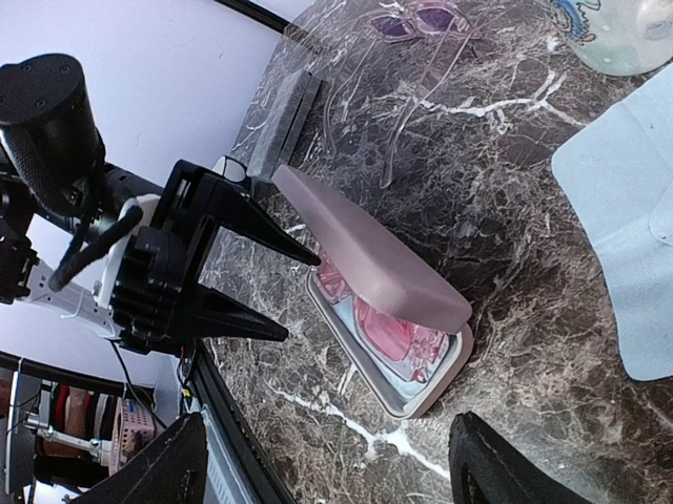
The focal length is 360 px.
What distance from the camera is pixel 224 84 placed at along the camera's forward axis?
787mm

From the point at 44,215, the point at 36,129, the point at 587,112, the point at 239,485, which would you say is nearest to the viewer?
the point at 36,129

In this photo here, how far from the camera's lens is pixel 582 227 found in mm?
142

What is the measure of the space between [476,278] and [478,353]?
4.1 cm

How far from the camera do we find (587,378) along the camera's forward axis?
4.77 inches

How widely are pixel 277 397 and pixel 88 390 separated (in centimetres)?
70.1

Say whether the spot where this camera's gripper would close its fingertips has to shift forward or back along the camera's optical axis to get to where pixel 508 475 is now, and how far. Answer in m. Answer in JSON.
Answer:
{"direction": "back", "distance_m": 0.034}

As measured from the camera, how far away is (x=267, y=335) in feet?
0.72

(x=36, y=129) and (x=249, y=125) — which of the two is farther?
(x=249, y=125)

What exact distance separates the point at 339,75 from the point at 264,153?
140 millimetres

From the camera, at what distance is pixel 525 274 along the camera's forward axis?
16.3 centimetres

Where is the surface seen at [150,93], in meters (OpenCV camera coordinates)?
(-0.405, -0.366, 0.709)

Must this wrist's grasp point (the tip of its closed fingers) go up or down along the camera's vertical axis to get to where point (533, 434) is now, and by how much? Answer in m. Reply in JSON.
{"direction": "down", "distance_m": 0.031}

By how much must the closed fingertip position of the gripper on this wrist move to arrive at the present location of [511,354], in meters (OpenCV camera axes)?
(0.090, -0.002, 0.063)

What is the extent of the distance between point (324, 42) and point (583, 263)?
0.51 metres

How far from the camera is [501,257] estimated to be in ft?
0.58

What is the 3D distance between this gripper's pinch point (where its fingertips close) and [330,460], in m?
0.18

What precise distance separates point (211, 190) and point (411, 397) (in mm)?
163

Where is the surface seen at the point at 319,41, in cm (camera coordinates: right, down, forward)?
(-1.3, -34.8, 52.5)

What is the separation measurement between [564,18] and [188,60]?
33.00 inches

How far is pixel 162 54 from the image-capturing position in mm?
705

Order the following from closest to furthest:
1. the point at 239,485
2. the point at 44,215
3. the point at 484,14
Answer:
the point at 44,215 → the point at 484,14 → the point at 239,485

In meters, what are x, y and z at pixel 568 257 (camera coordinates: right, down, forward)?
(0.115, 0.002, 0.145)

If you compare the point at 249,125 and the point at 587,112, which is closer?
the point at 587,112

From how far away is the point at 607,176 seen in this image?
0.13 metres

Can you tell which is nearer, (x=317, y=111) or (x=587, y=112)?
(x=587, y=112)

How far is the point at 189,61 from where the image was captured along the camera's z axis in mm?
740
